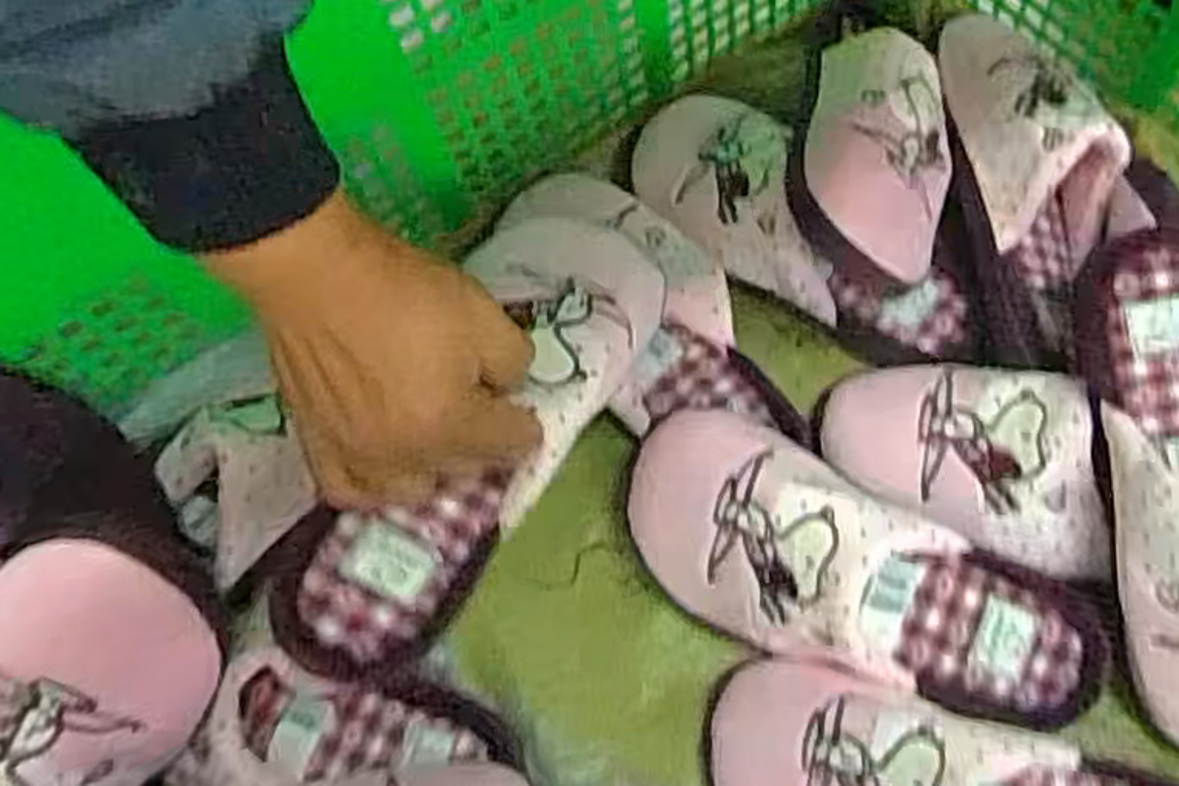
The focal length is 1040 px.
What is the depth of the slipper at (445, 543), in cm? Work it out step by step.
Opposite edges: (605, 225), (322, 670)
Actual span across the line of sight ≈ 23.5 cm
Span in pixels = √((605 - 322)² + (670 - 225)²) = 527 px
Depth = focal length · actual span / span in pixels = 1040 · 23.5 / 527 = 46.4 cm
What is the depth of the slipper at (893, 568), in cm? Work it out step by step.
Opposite edges: (630, 471), (1090, 701)
Actual span across the line of sight ≈ 24.2 cm
Span in pixels = √((1090 - 630)² + (701 - 471)²) = 514 px
Depth = focal length · actual span / span in pixels = 1040 · 24.2 / 514 = 49.0 cm
